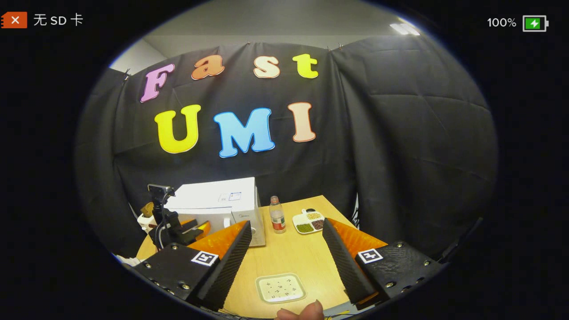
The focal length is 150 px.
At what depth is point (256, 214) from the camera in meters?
0.442

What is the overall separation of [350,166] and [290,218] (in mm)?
631

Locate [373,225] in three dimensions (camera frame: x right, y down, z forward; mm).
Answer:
(636, 511, 792)

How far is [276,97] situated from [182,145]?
0.683 meters

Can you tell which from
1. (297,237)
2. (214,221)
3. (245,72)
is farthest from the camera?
(245,72)

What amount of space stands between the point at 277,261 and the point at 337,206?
75.8cm

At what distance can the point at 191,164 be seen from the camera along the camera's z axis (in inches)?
28.83

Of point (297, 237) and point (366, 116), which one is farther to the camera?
point (366, 116)

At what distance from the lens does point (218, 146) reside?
0.771 m

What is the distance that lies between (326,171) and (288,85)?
737 millimetres

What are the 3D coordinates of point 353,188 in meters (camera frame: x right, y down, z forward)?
(0.542, 0.231, 1.025)

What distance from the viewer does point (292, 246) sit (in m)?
0.499

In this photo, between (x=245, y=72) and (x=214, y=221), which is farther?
(x=245, y=72)

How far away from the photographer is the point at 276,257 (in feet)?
1.455

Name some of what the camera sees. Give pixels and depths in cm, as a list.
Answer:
- oven (217, 202): 45.7 cm
- small bottle (277, 215): 55.2 cm
- divided dish (309, 222): 63.5 cm

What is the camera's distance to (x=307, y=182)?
38.41 inches

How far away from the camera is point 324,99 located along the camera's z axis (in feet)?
3.017

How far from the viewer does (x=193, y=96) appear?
0.655 m
